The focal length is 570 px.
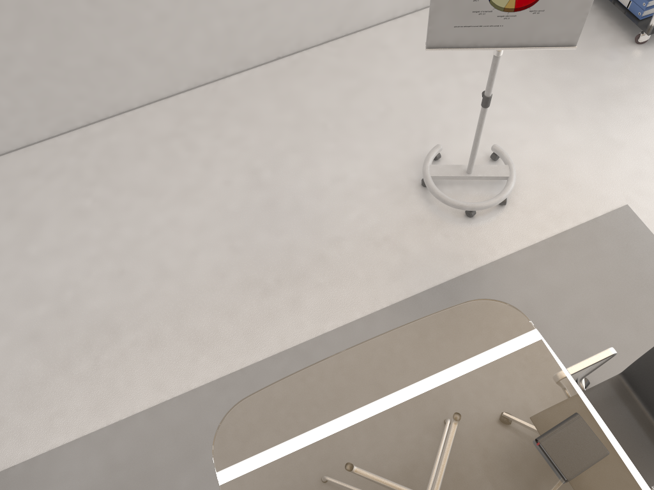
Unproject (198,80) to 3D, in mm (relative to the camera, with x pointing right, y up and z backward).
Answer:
(-909, 1161, -3999)

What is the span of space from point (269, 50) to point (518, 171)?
1927 millimetres

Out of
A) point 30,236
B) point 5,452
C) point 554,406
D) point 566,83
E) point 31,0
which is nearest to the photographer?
point 554,406

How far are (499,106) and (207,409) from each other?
8.61ft

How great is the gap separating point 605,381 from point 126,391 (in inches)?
90.2

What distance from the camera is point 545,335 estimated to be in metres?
2.93

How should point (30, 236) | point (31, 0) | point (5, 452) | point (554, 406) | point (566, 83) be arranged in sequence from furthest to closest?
point (566, 83) → point (30, 236) → point (31, 0) → point (5, 452) → point (554, 406)

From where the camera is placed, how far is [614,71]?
12.6 ft

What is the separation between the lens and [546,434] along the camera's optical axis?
6.50ft

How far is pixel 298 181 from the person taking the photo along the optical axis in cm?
355

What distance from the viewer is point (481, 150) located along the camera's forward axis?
358 cm

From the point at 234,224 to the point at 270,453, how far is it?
5.49ft

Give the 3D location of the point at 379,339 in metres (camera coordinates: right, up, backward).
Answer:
(0.21, -0.37, -2.23)

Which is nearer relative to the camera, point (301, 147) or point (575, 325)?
point (575, 325)

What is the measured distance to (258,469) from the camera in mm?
2018

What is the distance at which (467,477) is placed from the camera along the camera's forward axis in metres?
1.95

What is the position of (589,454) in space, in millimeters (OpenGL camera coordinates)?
(896, -717, -1935)

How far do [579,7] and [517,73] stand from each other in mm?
1562

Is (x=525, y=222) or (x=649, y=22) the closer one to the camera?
(x=525, y=222)

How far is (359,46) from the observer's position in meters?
4.13

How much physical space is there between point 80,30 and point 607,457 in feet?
11.3

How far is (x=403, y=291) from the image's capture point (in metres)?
3.12

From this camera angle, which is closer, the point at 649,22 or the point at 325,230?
the point at 325,230
